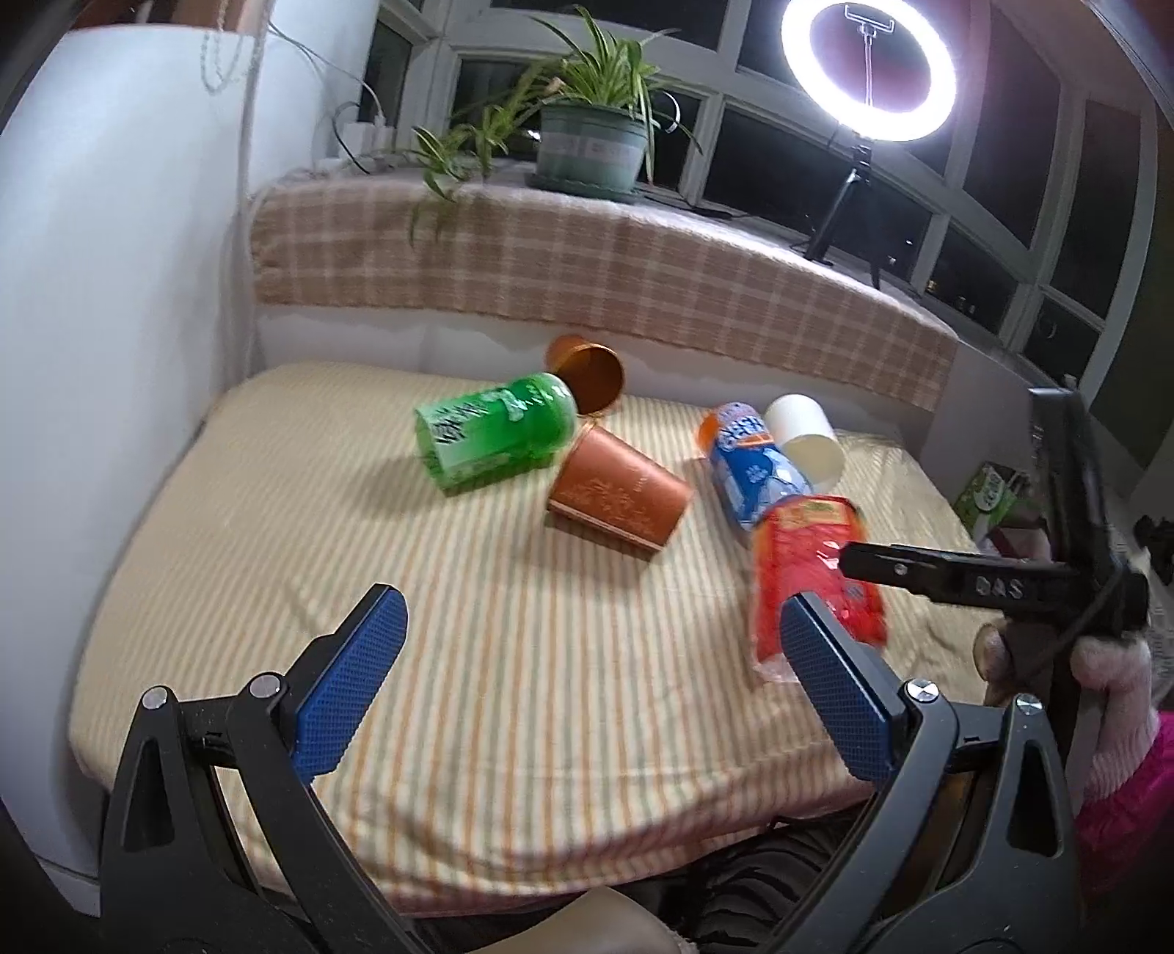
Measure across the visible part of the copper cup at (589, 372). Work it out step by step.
Actual span ≈ 8.7 cm
Edges: (563, 336), (612, 404)
Span in pixels = sqrt((612 - 563)^2 + (404 - 336)^2) = 84 px
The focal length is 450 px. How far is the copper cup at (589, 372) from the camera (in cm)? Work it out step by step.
Distance from the camera = focal length * actual span / span in pixels = 450 * 8.7 / 84 = 46.6 cm
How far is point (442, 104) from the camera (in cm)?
79.8
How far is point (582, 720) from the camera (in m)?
0.207
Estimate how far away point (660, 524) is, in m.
0.284
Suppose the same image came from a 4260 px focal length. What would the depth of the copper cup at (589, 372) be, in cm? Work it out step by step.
Distance from the camera = focal length * actual span / span in pixels = 4260 * 8.7 / 84 = 441.2 cm
